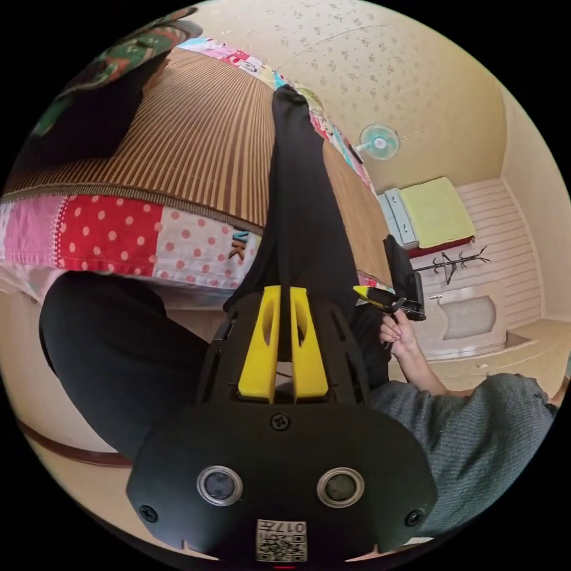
If I'm looking through this camera, how far away is the surface at (237, 215) (inches)? Roughly is fine. Approx. 8 inches.
does the camera sit more than 10 inches from the surface at (191, 187) Nope.
Work out how far the surface at (158, 243) is from the camera's viewpoint. Give it in inches. Roughly is fine. Approx. 5 inches.
